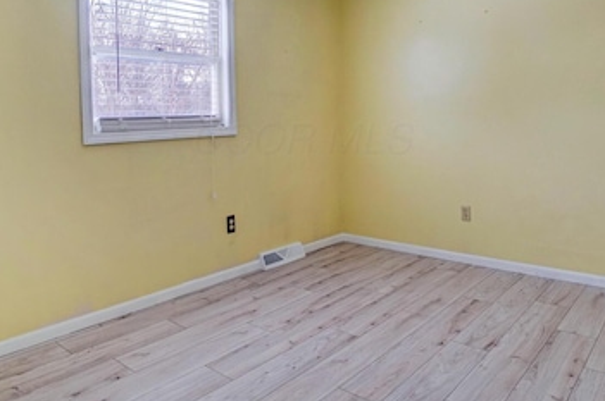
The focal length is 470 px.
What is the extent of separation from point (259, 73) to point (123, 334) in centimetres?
197

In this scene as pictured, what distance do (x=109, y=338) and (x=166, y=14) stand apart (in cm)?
190

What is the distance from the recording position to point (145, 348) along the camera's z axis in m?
2.48

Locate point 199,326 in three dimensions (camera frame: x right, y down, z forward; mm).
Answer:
(-569, 671, 2726)

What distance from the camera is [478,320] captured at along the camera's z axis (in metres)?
2.73

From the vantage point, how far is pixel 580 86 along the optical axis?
9.91 ft

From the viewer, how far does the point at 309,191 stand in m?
4.06

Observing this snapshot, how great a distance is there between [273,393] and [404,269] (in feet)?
5.90

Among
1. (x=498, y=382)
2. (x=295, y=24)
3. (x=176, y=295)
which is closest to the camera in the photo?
(x=498, y=382)

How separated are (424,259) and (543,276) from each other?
0.86 metres

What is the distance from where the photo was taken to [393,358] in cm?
234

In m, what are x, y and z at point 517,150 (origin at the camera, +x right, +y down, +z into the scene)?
(1.54, -0.37, 3.34)

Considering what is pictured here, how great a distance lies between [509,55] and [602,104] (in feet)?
2.22

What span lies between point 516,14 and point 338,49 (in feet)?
5.05

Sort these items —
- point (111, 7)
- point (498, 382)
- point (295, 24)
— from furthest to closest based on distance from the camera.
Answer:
point (295, 24)
point (111, 7)
point (498, 382)

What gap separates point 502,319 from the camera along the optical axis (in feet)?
8.99

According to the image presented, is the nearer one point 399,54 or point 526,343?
point 526,343

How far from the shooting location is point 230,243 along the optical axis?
3.45 meters

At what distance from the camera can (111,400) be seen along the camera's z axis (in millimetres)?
2059

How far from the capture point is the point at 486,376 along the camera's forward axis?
218 centimetres

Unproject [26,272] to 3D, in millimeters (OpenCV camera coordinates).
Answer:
(-1393, 347, 2461)

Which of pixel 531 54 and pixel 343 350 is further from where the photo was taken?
pixel 531 54

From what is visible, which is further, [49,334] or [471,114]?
[471,114]
